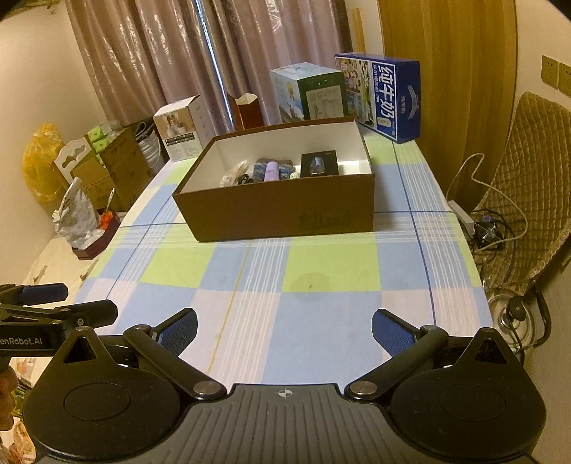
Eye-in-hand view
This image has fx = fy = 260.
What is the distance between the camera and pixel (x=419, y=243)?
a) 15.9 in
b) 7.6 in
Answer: a) 15.9 in
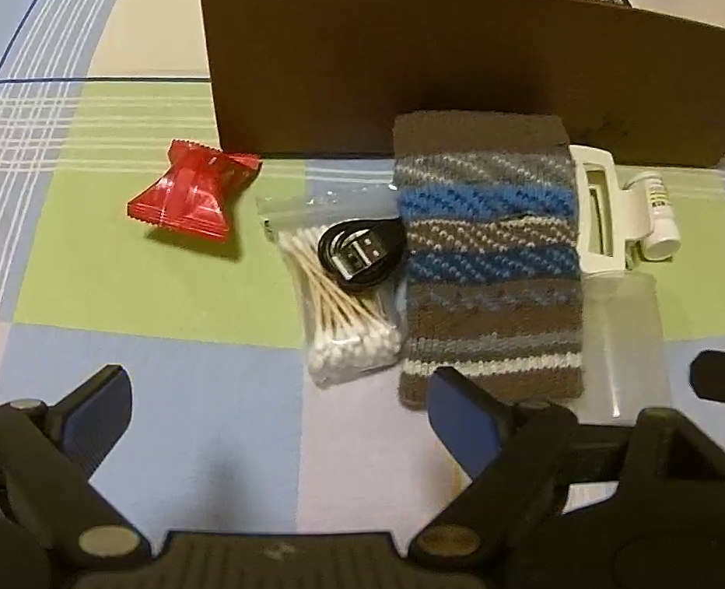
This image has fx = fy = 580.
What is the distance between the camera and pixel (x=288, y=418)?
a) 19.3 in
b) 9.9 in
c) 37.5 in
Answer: b) 9.9 in
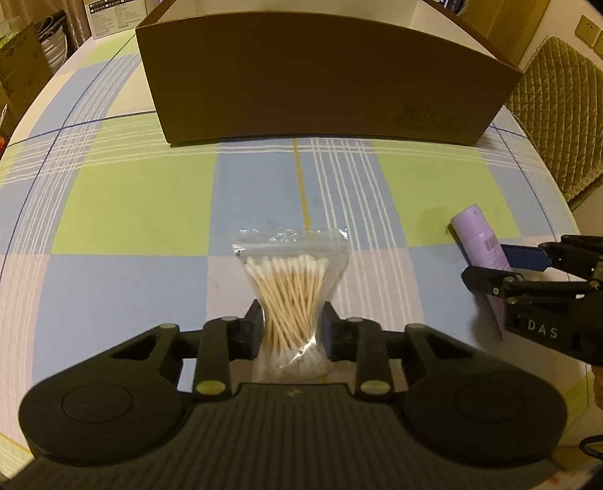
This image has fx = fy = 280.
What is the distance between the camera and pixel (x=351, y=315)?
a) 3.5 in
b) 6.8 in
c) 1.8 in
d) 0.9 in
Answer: b) 6.8 in
